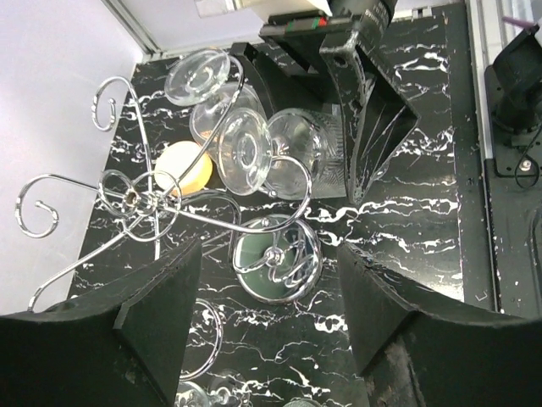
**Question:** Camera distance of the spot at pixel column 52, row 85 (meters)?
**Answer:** 0.623 meters, roughly.

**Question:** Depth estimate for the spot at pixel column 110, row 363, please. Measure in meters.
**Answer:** 0.067 meters from the camera.

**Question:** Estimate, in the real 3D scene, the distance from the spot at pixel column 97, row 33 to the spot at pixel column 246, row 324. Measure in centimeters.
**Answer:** About 69.5 centimeters apart.

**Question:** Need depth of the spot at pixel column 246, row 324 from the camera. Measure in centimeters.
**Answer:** It's about 52.9 centimeters away.

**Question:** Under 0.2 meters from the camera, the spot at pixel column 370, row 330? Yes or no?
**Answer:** yes

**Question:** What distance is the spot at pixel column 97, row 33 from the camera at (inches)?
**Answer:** It's 28.5 inches away.

